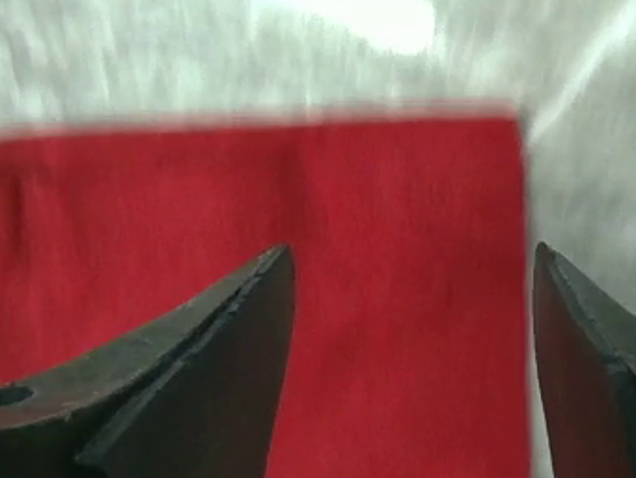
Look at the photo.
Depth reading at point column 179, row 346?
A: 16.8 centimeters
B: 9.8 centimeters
B
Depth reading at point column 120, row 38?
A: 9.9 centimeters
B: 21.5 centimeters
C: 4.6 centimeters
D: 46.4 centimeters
B
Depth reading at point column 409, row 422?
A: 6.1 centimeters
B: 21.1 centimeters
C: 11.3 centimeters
B
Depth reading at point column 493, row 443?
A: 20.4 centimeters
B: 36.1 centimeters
A
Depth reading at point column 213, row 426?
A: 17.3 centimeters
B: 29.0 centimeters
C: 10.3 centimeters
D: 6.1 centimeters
C
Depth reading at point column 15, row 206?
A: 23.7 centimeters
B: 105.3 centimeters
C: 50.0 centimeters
A
